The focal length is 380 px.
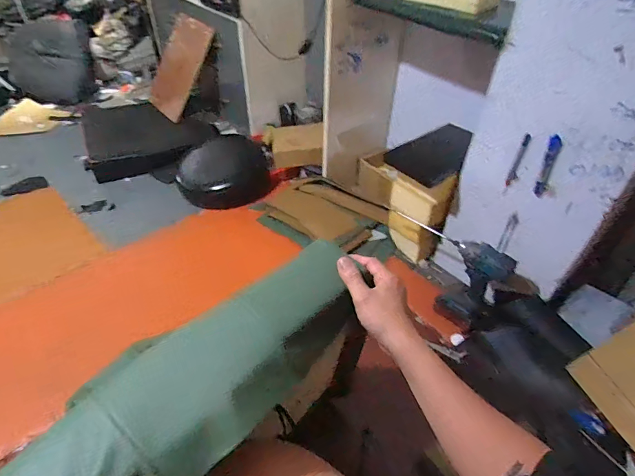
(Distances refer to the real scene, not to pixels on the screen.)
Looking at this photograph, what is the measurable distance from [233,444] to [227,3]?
1420mm

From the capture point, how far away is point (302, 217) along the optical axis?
49.95 inches

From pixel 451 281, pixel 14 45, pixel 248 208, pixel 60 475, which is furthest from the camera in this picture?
pixel 14 45

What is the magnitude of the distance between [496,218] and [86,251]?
1.208m

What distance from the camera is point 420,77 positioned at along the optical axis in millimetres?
1138

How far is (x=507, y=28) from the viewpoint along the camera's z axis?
76.5 cm

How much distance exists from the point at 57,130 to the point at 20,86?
13.88 inches

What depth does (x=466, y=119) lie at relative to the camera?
1000mm

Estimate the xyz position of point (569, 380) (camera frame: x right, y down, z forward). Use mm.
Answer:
(548, 311, 837)

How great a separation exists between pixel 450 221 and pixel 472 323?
27.8 cm

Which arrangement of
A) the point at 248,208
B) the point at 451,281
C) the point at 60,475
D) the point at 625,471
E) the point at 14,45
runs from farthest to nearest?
the point at 14,45
the point at 248,208
the point at 451,281
the point at 625,471
the point at 60,475

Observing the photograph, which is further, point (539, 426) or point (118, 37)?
point (118, 37)

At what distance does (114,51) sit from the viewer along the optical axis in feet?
6.418

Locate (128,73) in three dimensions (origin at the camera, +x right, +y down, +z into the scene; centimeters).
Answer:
(-98.2, -85.3, 199.6)

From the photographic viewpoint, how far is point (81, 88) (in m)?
1.878

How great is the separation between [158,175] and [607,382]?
1490mm

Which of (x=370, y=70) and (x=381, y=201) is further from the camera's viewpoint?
(x=381, y=201)

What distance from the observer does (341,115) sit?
3.898ft

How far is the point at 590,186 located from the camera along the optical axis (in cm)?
74.0

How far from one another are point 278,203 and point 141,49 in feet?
4.379

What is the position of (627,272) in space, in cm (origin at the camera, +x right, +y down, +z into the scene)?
(75.2, 8.4, 93.2)

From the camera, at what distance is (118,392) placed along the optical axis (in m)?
0.382

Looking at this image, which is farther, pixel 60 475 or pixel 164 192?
pixel 164 192
